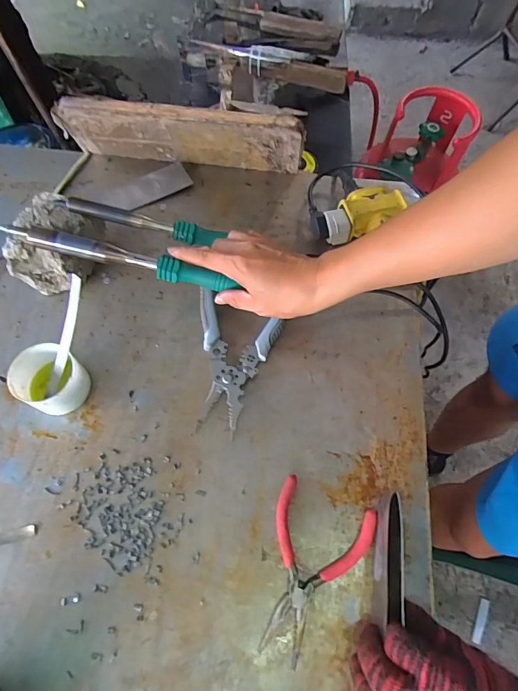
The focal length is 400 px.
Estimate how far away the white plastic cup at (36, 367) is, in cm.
43.7
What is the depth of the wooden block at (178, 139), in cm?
55.7
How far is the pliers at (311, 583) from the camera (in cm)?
38.3
